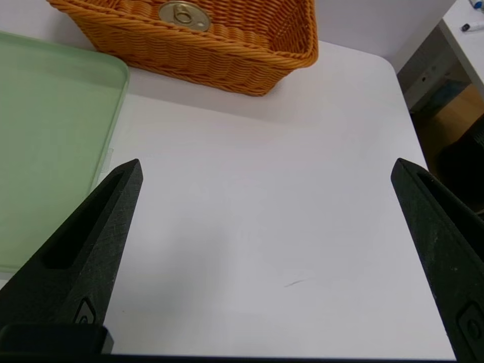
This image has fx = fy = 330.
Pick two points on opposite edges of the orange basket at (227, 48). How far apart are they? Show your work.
Physical size ≈ 25.8 cm
Edges: (95, 47), (317, 47)
Apparent size = 317 − 95 = 222 px
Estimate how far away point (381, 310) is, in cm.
31.3
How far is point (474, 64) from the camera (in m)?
0.62
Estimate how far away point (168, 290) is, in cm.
27.8
